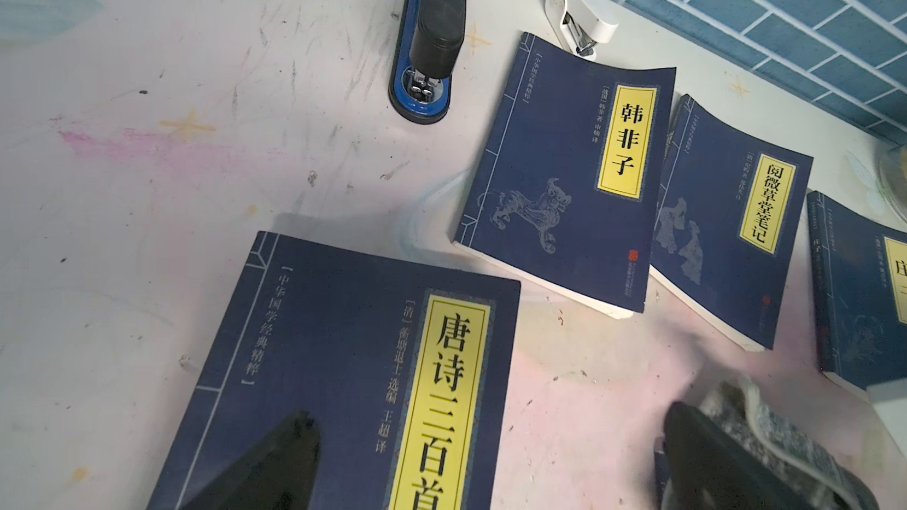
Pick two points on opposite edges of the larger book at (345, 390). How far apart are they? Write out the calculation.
Physical size ~ 12.7 cm
Edges: (202, 369), (502, 414)
Size in pixels = sqrt((502 - 202)**2 + (414 - 369)**2) = 303 px
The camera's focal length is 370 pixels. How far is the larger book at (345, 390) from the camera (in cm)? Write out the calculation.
Distance from the camera = focal length * physical size / size in pixels = 370 * 12.7 / 303 = 15.5 cm
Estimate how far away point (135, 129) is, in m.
0.186
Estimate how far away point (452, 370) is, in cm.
16.6
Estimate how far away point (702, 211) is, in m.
0.309
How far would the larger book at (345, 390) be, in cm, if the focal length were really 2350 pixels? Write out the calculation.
Distance from the camera = focal length * physical size / size in pixels = 2350 * 12.7 / 303 = 98.5 cm
